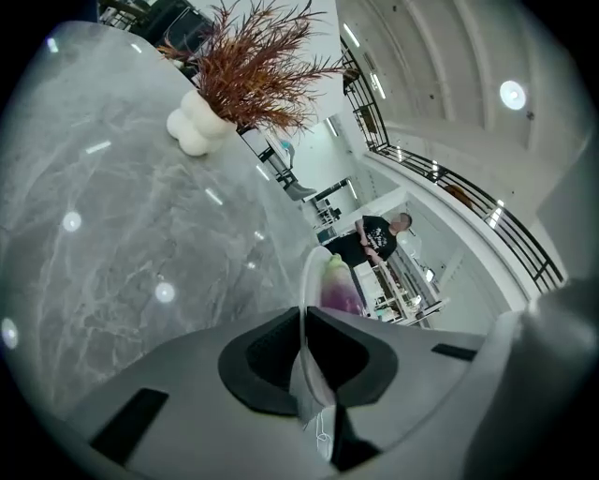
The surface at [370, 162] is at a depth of 146.7 inches.
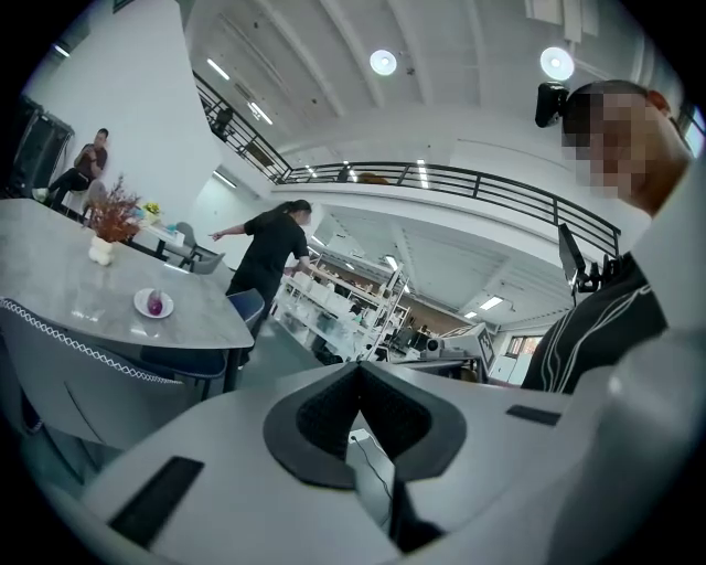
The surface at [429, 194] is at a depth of 86.6 inches.
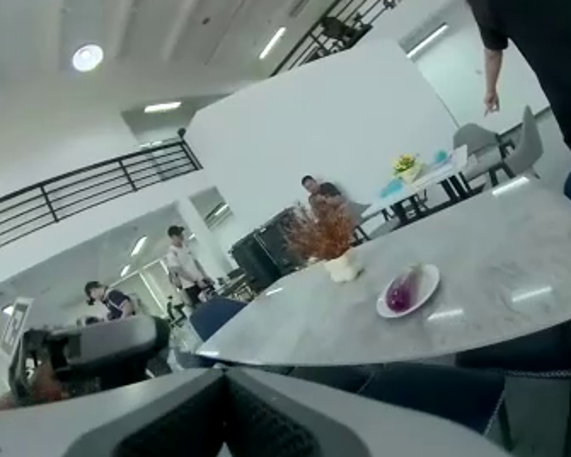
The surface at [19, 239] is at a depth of 107.6 inches.
